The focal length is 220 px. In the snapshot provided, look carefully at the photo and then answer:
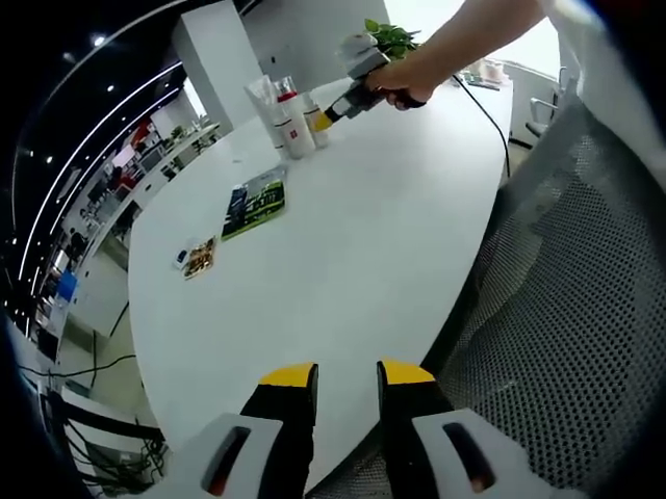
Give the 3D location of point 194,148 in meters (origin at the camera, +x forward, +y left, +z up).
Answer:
(3.440, 3.243, 2.489)

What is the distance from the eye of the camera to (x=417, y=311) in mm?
169

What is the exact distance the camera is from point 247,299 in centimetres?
22.0

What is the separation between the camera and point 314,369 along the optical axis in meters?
0.10

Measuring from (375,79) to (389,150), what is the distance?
4.98 inches

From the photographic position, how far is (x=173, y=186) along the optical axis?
64.4 cm

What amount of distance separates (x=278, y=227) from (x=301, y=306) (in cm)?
12.5

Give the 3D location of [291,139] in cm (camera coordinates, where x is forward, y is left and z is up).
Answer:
(35.1, 9.6, 22.7)

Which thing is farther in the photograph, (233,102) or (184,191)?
(233,102)

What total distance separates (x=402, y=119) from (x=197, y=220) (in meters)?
0.49

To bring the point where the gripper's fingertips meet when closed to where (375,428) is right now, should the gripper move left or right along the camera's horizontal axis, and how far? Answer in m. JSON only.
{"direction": "right", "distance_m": 0.025}

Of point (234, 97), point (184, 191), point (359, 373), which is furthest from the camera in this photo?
point (234, 97)

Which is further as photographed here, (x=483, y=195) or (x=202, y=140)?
(x=202, y=140)

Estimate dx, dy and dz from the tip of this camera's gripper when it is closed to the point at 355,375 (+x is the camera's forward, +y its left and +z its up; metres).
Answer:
(0.028, -0.011, -0.035)

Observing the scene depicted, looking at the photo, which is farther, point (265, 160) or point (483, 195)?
point (265, 160)

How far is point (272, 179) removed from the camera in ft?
1.17

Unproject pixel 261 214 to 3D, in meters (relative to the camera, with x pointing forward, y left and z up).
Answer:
(0.299, 0.120, 0.071)

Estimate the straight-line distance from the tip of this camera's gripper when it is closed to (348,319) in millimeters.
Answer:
57

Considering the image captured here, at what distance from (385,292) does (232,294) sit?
0.17 m

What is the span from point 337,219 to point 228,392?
22.2cm

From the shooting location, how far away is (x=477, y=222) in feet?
0.67

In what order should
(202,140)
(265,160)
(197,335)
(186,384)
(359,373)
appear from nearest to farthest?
(359,373) → (186,384) → (197,335) → (265,160) → (202,140)

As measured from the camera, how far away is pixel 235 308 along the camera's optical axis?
0.713 feet

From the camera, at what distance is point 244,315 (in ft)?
0.69

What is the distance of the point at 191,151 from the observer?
11.241 ft

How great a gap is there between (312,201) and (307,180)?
62mm

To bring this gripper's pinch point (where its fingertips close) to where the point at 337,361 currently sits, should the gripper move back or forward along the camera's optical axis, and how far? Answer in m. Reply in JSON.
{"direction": "forward", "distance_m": 0.038}
